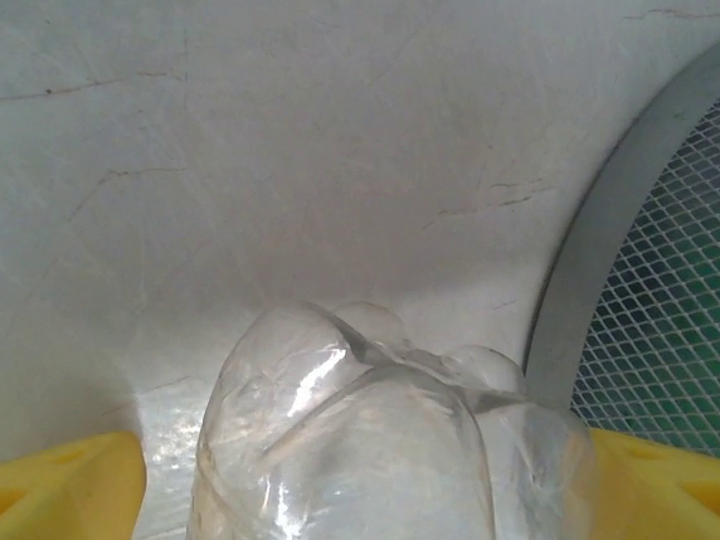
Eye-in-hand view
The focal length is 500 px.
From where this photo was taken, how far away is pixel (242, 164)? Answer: Roughly 3.6 inches from the viewpoint.
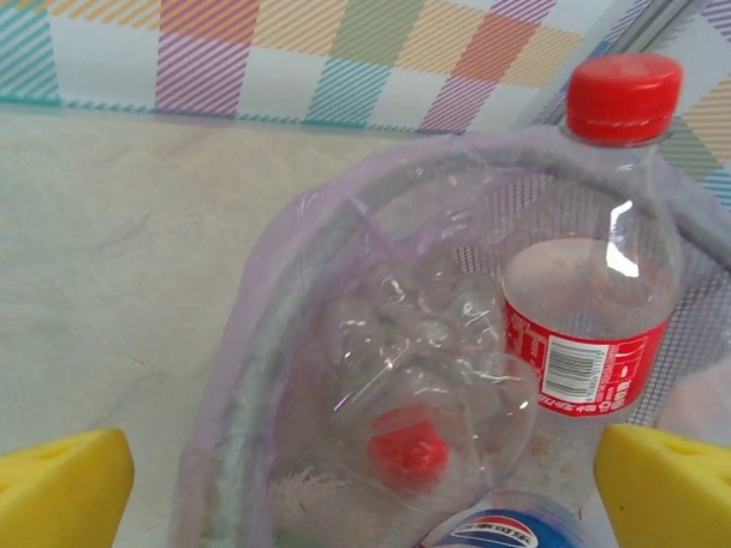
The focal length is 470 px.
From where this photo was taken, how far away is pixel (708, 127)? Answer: Roughly 23.7 inches from the viewpoint.
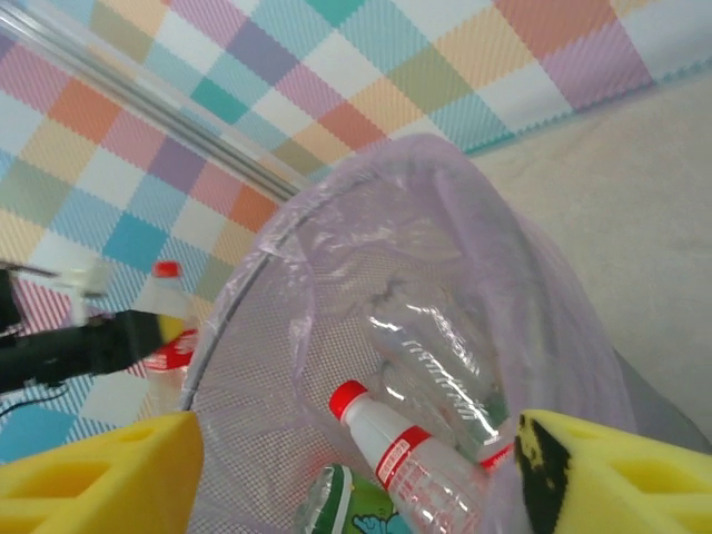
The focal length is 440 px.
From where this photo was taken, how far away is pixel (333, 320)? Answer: Roughly 12.7 inches from the viewpoint.
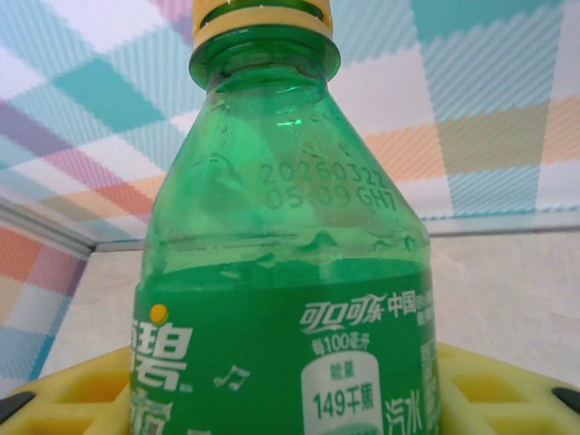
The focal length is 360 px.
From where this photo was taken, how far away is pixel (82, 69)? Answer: Roughly 13.4 inches from the viewpoint.
